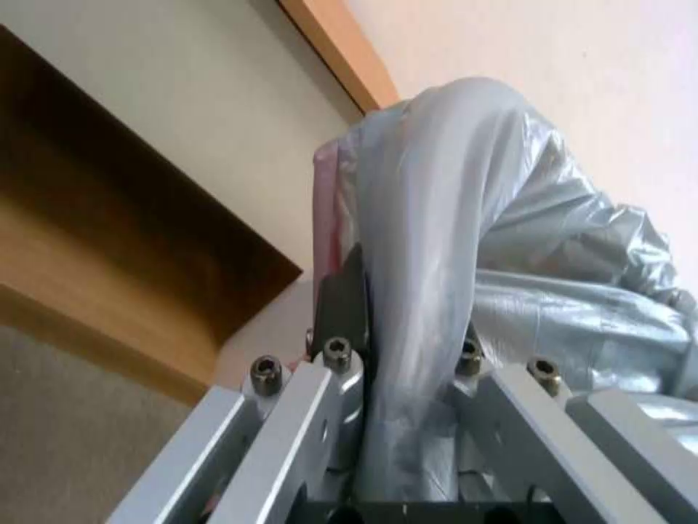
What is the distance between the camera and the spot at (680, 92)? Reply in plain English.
Close to 76.8 cm.

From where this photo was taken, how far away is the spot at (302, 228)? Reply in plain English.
Its depth is about 37.6 cm.

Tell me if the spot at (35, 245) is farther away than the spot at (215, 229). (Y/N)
N

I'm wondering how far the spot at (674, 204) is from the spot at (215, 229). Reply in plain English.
Straight line: 115.6 cm.

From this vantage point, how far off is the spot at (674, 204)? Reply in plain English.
It's roughly 94.1 cm from the lens.

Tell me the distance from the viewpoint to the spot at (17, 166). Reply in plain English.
The spot at (17, 166) sits about 43.2 cm away.

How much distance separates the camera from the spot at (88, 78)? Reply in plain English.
Roughly 27.4 cm from the viewpoint.

